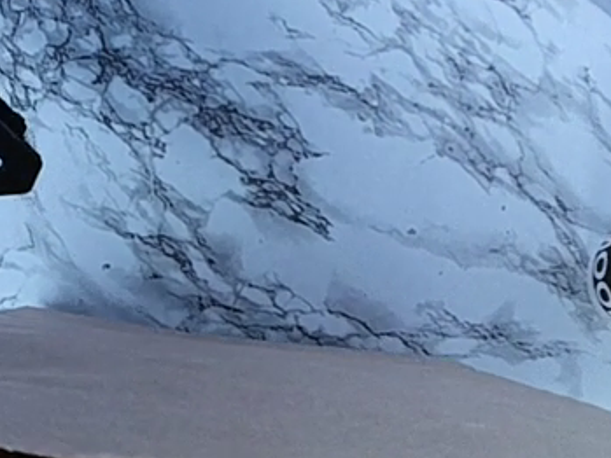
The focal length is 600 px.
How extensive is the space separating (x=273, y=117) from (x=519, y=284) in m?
0.205

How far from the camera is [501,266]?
406 millimetres

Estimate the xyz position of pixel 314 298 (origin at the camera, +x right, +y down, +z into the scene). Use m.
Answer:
(0.006, 0.044, 0.382)

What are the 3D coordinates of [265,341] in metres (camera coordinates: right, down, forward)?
(-0.024, 0.070, 0.370)

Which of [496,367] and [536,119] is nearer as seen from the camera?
[496,367]

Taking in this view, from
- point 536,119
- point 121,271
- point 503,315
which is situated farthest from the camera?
point 536,119

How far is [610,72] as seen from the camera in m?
0.460

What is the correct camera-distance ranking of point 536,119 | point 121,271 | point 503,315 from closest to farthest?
point 121,271 < point 503,315 < point 536,119

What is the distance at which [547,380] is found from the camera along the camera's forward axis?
39.4 cm

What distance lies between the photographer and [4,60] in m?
0.387

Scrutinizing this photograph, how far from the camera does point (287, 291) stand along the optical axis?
38.1 centimetres

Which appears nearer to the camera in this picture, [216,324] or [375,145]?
[216,324]

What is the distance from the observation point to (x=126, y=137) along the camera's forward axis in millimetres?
388

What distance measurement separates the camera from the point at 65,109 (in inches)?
15.19

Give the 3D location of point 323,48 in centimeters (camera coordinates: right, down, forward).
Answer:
(1.5, -13.0, 42.4)

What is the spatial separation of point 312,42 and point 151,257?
19.1 cm

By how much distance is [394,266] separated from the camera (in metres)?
0.395

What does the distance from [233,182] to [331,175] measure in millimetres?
65

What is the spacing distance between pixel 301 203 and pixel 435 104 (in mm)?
125

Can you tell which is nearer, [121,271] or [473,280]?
[121,271]

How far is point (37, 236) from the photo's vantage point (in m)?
0.364

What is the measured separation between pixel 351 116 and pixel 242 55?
0.288 feet

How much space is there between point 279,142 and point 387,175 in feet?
0.252
